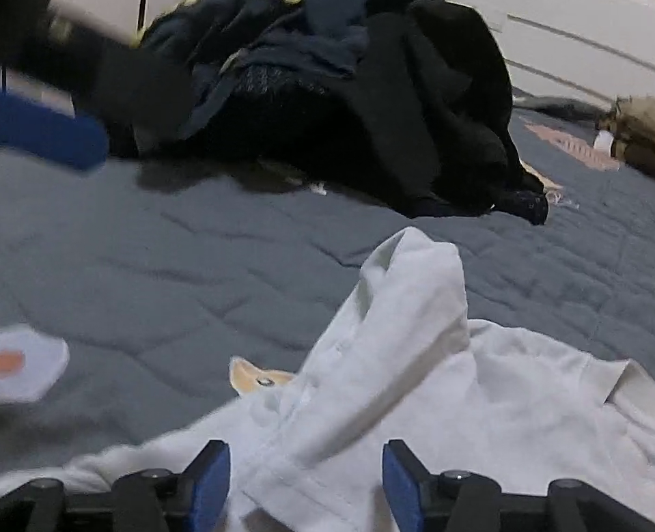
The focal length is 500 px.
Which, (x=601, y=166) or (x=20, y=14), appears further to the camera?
(x=601, y=166)

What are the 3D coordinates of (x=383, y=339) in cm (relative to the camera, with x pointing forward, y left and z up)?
(18.2, -2.0, -2.6)

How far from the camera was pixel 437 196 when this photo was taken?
51.5 centimetres

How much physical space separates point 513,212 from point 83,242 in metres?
0.447

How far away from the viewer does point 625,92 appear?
53.90 inches

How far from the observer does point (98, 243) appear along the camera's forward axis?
1.145 feet

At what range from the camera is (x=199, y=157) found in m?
0.534

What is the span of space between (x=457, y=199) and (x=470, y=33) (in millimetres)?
190

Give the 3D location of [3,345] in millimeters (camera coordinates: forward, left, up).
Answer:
(237, 178, -39)

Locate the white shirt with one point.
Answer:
[450,419]

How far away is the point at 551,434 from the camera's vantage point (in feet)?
0.775

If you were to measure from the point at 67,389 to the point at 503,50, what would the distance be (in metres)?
1.807

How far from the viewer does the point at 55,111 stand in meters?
0.147

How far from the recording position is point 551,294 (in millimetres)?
410

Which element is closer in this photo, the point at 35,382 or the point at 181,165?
the point at 35,382

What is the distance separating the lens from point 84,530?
7.4 centimetres

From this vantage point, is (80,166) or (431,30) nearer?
(80,166)

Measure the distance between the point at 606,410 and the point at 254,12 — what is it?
1.535 ft
